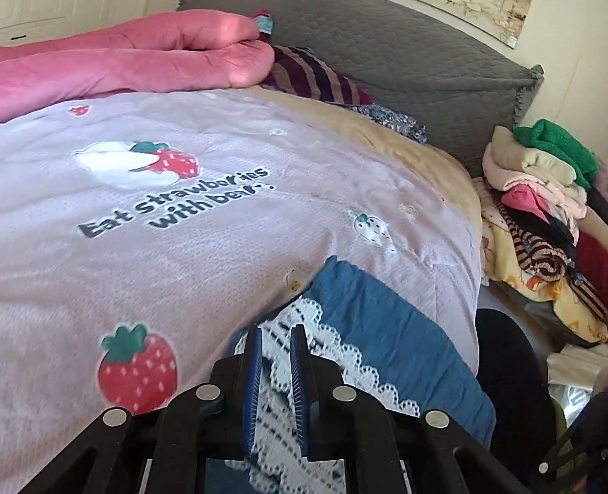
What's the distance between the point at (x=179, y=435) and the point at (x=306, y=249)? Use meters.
0.255 meters
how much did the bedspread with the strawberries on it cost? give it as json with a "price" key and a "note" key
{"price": null, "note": "can't tell the price from a photo"}
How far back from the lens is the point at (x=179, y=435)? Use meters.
0.056 meters
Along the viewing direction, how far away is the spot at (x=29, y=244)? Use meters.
0.182 meters
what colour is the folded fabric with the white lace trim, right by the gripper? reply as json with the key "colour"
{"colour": "blue"}
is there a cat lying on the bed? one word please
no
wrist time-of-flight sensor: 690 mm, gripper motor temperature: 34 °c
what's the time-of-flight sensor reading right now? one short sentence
the time-of-flight sensor reads 690 mm.
